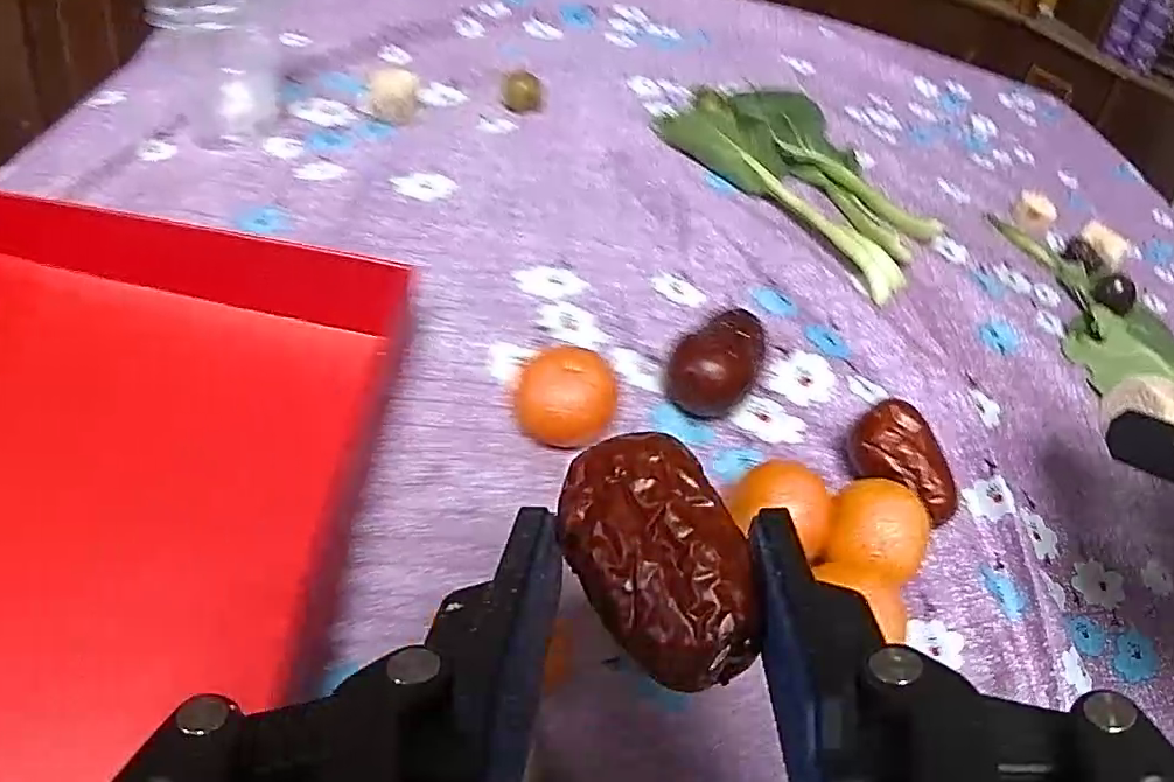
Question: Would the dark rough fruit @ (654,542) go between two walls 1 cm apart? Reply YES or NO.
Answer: NO

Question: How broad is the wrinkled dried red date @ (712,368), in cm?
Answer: 2.7 cm

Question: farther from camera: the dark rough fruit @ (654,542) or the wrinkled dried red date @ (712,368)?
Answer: the wrinkled dried red date

